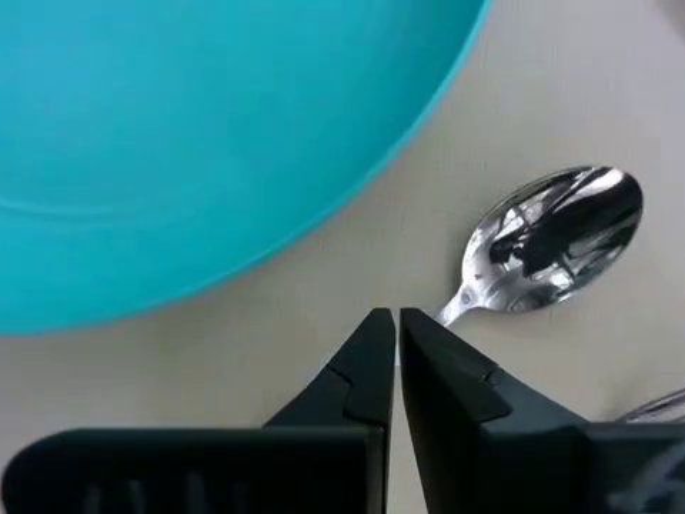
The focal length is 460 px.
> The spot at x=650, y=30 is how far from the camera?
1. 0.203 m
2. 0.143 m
2
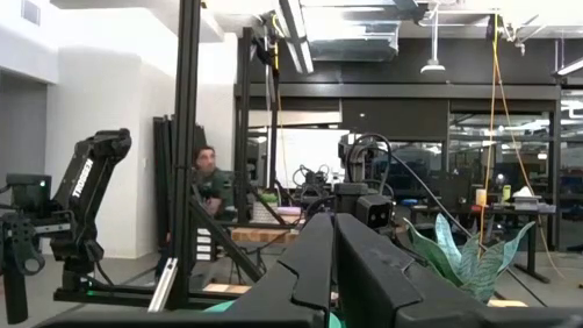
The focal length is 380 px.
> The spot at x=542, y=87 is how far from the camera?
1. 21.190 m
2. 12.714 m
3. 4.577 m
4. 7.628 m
3
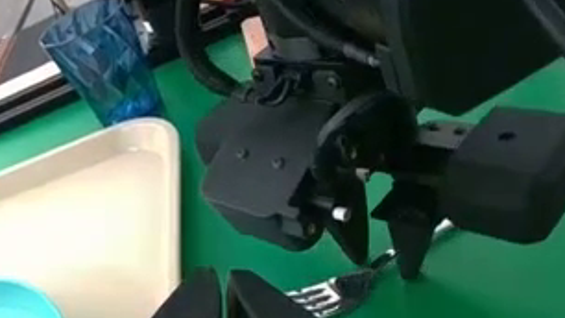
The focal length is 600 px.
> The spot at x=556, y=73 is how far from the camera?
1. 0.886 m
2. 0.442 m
2
